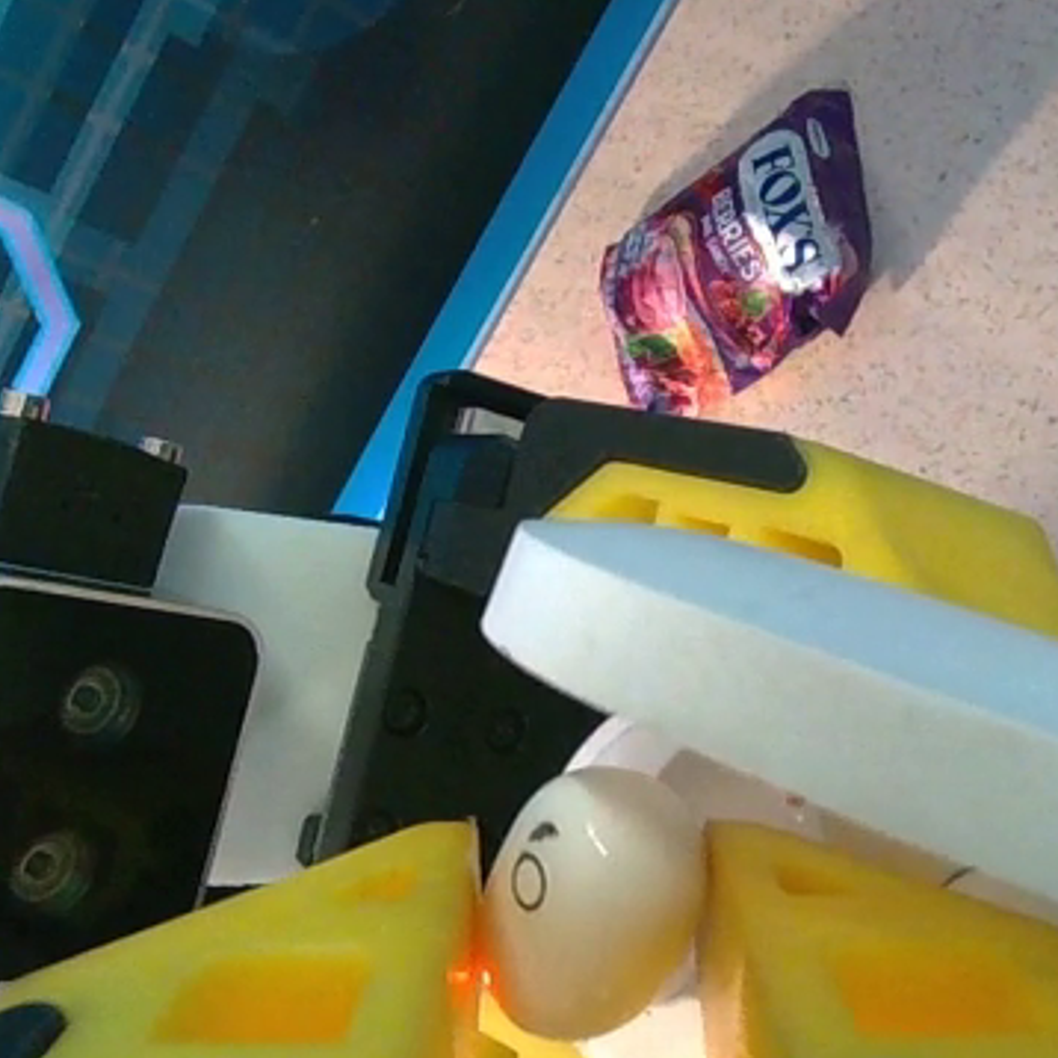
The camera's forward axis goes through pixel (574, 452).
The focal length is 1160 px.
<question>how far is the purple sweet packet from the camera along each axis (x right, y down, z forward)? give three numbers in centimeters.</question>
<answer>(8.2, -8.6, 53.2)</answer>
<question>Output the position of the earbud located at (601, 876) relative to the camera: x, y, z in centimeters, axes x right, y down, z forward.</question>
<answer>(0.2, 3.0, 8.2)</answer>
